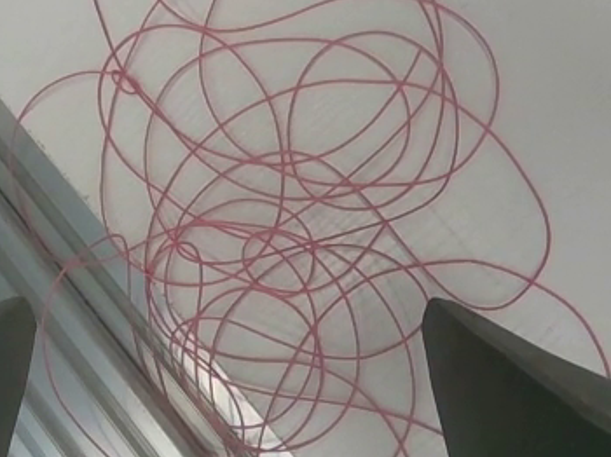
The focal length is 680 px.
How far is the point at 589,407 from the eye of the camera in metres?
0.091

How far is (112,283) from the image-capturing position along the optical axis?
32.6cm

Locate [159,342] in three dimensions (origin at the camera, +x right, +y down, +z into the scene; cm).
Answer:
(-7.0, 5.5, 32.0)

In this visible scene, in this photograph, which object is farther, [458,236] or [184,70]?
[184,70]

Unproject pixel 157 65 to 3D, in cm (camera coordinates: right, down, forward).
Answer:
(-7.4, -8.1, 33.5)

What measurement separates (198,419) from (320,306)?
0.078m

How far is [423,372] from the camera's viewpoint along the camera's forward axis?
0.303m

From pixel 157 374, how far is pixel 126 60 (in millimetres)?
156

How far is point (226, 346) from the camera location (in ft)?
1.033

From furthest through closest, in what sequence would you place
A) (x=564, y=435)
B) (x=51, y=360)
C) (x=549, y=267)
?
1. (x=51, y=360)
2. (x=549, y=267)
3. (x=564, y=435)

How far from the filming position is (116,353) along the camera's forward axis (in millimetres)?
323

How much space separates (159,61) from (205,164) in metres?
0.058

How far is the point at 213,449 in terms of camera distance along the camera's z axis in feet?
1.022

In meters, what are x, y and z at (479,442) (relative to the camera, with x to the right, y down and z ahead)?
(0.030, 0.037, 0.121)

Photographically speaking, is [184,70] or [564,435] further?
[184,70]

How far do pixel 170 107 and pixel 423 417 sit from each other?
18.7cm

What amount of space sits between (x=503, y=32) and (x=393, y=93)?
54mm

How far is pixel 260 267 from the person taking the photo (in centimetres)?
31.7

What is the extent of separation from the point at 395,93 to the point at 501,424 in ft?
0.741

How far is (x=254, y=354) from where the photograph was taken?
313 millimetres

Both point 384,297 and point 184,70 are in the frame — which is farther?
point 184,70

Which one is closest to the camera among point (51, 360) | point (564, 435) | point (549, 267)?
point (564, 435)

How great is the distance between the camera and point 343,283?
0.311 metres
